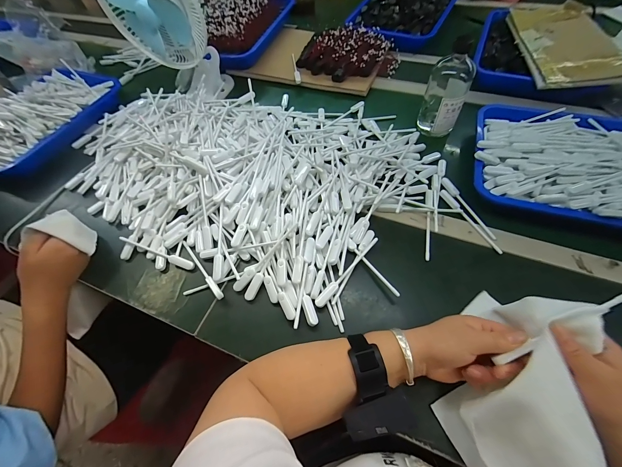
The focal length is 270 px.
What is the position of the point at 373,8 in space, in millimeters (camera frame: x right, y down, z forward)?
(197, -716, 853)

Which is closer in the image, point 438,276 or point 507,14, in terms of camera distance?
point 438,276

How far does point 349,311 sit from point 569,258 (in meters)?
0.353

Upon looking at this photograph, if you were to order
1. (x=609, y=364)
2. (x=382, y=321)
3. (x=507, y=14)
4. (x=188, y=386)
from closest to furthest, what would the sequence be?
1. (x=609, y=364)
2. (x=382, y=321)
3. (x=507, y=14)
4. (x=188, y=386)

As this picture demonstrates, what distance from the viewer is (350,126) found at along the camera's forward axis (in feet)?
1.982

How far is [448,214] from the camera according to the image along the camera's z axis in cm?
47.6

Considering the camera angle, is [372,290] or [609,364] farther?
[372,290]

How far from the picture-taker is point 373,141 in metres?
0.575

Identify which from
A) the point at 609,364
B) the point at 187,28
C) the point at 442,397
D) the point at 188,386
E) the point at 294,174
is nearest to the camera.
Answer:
the point at 609,364

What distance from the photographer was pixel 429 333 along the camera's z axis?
11.94 inches

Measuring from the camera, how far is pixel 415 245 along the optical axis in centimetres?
44.3

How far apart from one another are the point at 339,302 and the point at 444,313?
6.02 inches

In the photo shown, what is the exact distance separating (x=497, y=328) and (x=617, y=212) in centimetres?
29.3

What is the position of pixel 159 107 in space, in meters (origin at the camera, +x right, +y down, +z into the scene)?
(-0.352, -0.293, 0.625)

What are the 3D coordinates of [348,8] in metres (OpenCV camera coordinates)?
(0.131, -0.788, 0.938)

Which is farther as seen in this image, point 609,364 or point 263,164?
point 263,164

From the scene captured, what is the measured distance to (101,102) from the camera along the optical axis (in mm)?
687

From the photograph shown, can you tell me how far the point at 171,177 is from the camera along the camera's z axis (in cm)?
51.1

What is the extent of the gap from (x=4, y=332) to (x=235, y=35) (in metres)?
0.835

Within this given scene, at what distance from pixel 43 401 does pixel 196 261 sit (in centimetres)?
30.5

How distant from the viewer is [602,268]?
0.402 m

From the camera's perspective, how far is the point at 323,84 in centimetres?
70.7

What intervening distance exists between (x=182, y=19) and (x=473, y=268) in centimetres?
70.8
